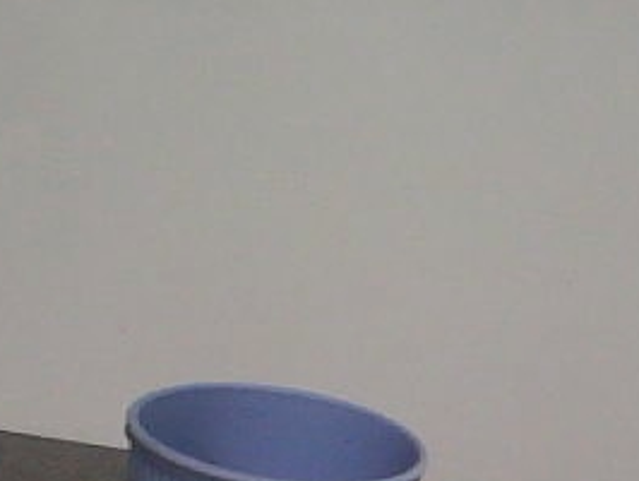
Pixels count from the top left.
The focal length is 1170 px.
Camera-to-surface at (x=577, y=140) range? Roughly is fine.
Roughly 555 mm from the viewpoint.

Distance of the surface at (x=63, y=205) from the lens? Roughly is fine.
About 577 mm.

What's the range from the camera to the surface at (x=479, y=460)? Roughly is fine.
It's roughly 584 mm from the lens.

